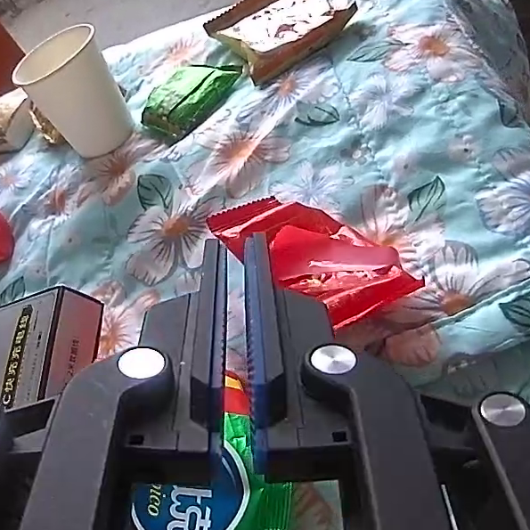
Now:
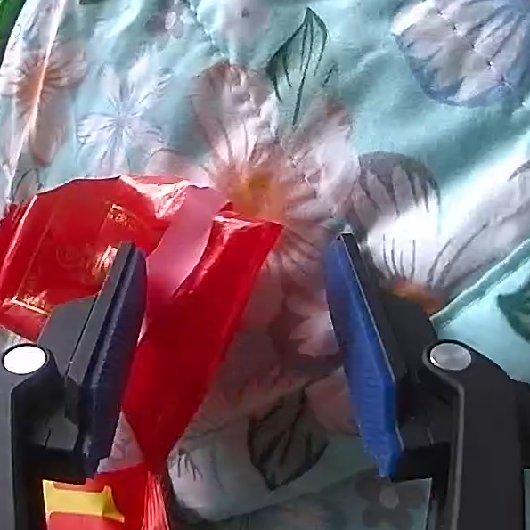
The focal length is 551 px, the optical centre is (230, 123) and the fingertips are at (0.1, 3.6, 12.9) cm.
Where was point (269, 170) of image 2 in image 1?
[395, 237]
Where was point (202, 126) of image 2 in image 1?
[363, 210]
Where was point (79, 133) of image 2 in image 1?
[271, 189]
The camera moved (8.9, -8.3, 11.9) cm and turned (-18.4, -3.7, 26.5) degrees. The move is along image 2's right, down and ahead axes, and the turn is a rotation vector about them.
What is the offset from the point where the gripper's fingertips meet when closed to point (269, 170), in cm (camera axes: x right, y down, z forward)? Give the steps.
Match in image 1: (395, 237)
Lens distortion: small
With the camera's turn undone = (395, 237) rotated by (18.4, 3.7, -26.5) degrees = (429, -32)
Parallax in y = -32 − 170 = -202 px
Pixels from centre = -32 − 123 = -155 px
Depth = (focal length × move down − pixels from centre × move ahead) / parallax = (551 × (-8.3) − (-155) × 11.9) / (-202) = (-4573.3 − (-1844.5)) / (-202) = -2728.8 / (-202) = 13.5 cm
Right of the camera = (x − centre x) × depth / focal length = (269 − 230) × 13.5 / 551 = 1.0 cm
Down from the camera = (y − centre y) × depth / focal length = (170 − 123) × 13.5 / 551 = 1.2 cm
From the fingertips = (right, down, depth) − fingertips = (1.0, 1.2, 13.5) − (0.1, 3.6, 12.9) = (0.9, -2.4, 0.6) cm
Would the fingertips close on that exact spot? no
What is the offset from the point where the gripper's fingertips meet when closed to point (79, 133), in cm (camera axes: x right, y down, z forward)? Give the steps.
Match in image 1: (271, 189)
Lens distortion: small
With the camera's turn undone = (271, 189) rotated by (18.4, 3.7, -26.5) degrees = (292, -18)
Parallax in x = 292 − 79 = 213 px
Pixels from centre = 292 − 230 = 62 px
Depth = (focal length × move right − pixels from centre × move ahead) / parallax = (551 × 8.9 − 62 × 11.9) / 213 = (4903.9 − 737.8) / 213 = 4166.1 / 213 = 19.6 cm
Right of the camera ≈ -5.5 cm
Down from the camera ≈ 0.4 cm
From the fingertips = (right, down, depth) − fingertips = (-5.5, 0.4, 19.6) − (0.1, 3.6, 12.9) = (-5.6, -3.2, 6.7) cm
Would the fingertips close on that exact spot? no
